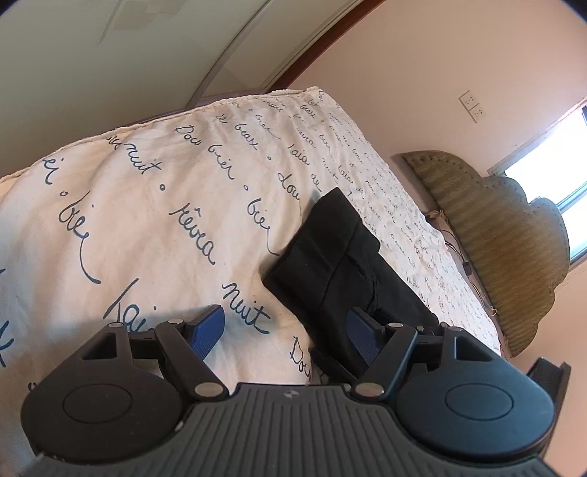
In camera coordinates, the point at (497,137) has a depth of 112.5 cm.
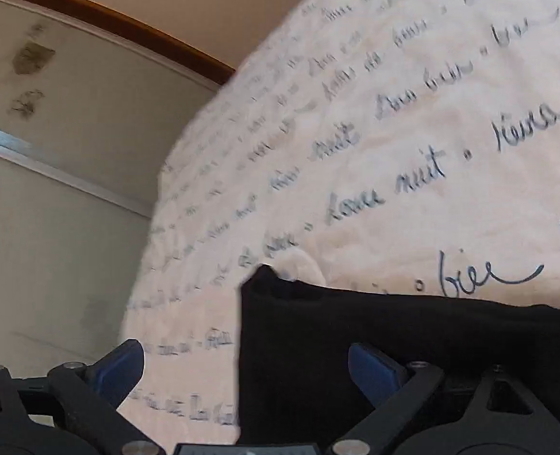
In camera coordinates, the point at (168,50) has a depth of 135.7 cm.
